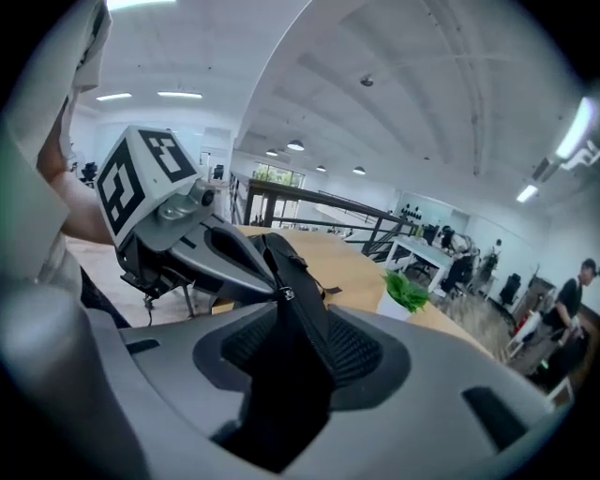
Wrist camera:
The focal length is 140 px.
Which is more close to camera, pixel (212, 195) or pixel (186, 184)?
pixel (186, 184)
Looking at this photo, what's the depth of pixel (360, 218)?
approx. 5.50 m
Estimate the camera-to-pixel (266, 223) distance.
approx. 0.98 m
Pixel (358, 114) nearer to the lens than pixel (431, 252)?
no
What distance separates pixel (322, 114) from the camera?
approx. 3.53 m
